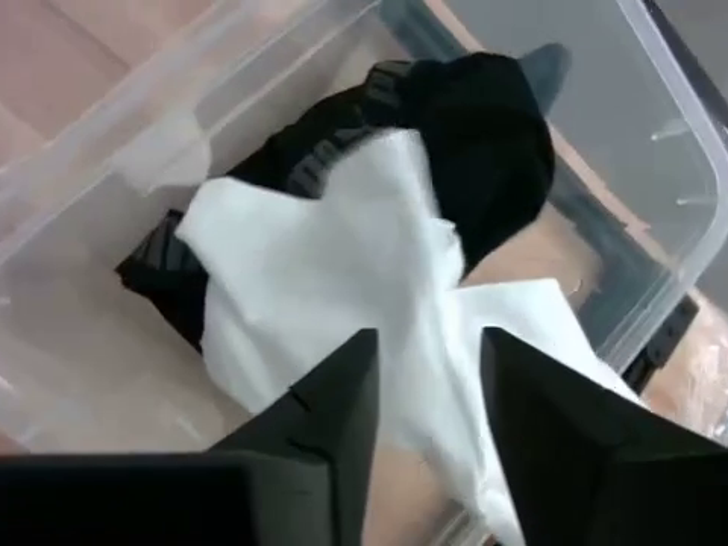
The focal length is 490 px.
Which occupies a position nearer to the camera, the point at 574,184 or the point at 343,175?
the point at 343,175

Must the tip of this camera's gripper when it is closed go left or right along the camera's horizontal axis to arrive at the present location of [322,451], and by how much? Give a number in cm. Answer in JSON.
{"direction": "left", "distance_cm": 2.2}

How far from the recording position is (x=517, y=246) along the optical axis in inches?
13.56

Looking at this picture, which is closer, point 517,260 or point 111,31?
point 111,31

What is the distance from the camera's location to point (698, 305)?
0.381 m

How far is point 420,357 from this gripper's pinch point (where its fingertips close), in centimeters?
4.4

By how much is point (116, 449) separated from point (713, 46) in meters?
2.021

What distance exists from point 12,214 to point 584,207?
35.4cm

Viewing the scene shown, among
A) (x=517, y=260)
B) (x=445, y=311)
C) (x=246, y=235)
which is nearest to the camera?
(x=445, y=311)

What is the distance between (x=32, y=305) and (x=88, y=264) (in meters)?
0.034

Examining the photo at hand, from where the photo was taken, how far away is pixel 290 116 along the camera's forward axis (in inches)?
11.64

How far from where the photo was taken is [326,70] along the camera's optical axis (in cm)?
30.1

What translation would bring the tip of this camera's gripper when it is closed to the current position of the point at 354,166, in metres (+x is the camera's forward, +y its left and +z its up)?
(0.058, 0.020, 0.054)

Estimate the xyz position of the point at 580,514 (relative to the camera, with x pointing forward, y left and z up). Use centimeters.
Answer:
(6.4, -2.9, -3.2)

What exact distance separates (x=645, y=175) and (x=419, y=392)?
11.62 inches

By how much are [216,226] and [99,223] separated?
106mm

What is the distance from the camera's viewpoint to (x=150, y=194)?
0.905 ft

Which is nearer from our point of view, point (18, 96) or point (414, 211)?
point (414, 211)

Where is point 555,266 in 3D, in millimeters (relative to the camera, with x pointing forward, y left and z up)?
(354, -141, 5)

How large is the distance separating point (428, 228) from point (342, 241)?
40mm

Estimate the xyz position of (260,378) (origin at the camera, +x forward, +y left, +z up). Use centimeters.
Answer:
(20.9, 4.3, -4.4)

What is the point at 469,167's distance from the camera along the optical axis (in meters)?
0.207

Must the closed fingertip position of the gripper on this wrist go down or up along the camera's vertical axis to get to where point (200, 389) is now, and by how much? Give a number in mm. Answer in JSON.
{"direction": "down", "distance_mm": 48}

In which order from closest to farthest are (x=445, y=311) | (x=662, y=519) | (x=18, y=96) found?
1. (x=662, y=519)
2. (x=445, y=311)
3. (x=18, y=96)

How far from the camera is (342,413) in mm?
68

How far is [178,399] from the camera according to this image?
0.942 ft

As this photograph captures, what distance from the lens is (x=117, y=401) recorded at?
27.8cm
